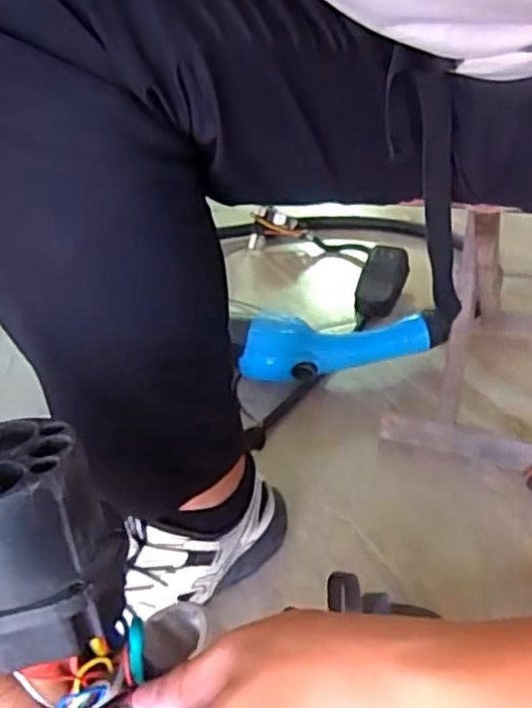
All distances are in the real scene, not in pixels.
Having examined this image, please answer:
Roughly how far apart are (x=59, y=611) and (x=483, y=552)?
16.92 inches

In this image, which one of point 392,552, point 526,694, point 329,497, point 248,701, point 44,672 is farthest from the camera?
point 329,497

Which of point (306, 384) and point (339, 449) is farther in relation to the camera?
point (306, 384)

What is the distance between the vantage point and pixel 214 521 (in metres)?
0.504

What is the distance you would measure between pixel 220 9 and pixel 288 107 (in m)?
0.063

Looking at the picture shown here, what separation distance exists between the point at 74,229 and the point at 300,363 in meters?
0.471

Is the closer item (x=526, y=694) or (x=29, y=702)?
(x=526, y=694)

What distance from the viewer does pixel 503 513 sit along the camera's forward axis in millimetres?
615

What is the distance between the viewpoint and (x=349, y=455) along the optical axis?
27.90 inches

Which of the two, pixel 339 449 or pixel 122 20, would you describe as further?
pixel 339 449

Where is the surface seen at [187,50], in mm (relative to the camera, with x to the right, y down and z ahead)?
(-32, -126, 295)

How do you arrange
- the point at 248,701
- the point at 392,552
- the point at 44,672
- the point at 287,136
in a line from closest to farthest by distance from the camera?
the point at 248,701 < the point at 44,672 < the point at 287,136 < the point at 392,552

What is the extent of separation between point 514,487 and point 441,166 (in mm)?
333

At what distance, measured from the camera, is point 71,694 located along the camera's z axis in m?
0.282

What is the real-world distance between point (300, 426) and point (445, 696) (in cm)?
55.9

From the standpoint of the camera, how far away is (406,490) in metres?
0.657

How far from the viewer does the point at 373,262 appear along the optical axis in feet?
3.019

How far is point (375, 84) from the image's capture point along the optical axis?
0.375 meters

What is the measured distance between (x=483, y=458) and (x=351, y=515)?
0.142 metres

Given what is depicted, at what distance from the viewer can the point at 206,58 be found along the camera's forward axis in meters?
0.302

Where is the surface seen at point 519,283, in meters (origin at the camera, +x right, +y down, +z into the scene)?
(0.329, -0.090, 0.902)

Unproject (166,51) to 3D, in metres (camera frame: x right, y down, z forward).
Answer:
(-0.040, -0.124, 0.292)

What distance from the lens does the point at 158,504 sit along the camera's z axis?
0.439 metres
